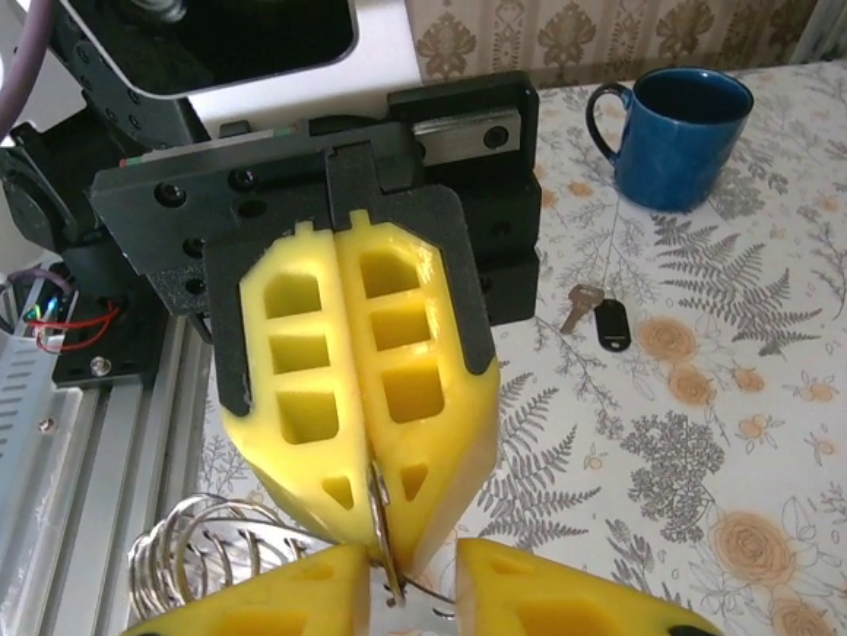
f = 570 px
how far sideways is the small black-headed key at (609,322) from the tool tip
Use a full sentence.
The left-right offset of the small black-headed key at (609,322) with respect to the end effector is 14.7 cm to the right.

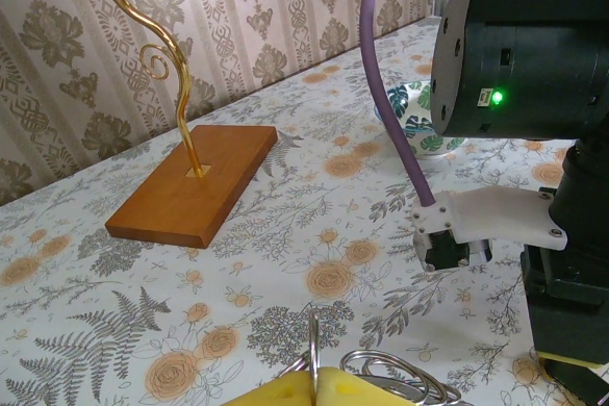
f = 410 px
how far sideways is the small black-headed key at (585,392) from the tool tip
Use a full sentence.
The left-right offset of the small black-headed key at (585,392) with respect to the end effector is 17.0 cm to the right.

